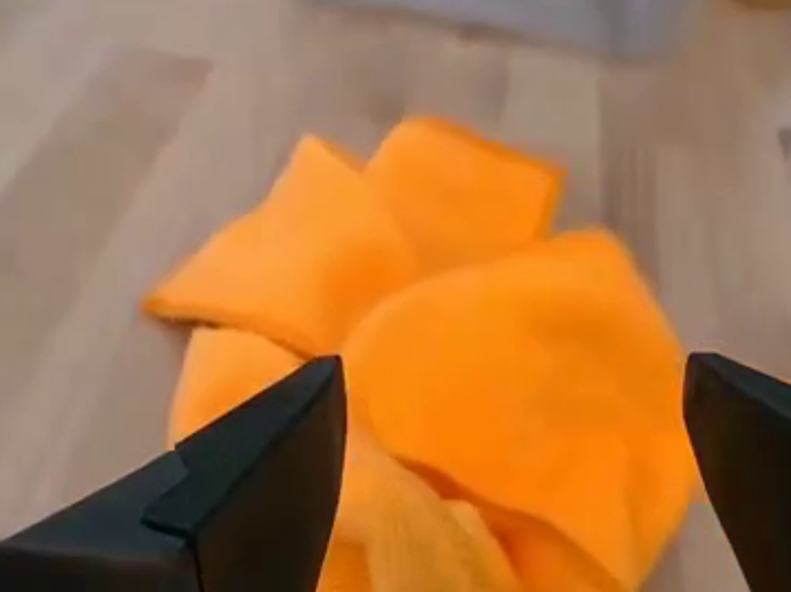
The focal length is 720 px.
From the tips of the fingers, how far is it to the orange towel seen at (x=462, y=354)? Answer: The orange towel seen at (x=462, y=354) is 8.2 centimeters away.
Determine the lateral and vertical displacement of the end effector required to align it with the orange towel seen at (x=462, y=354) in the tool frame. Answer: To center the orange towel seen at (x=462, y=354) on the tool axis, the gripper moves 0.6 centimeters to the left and 3.0 centimeters down.
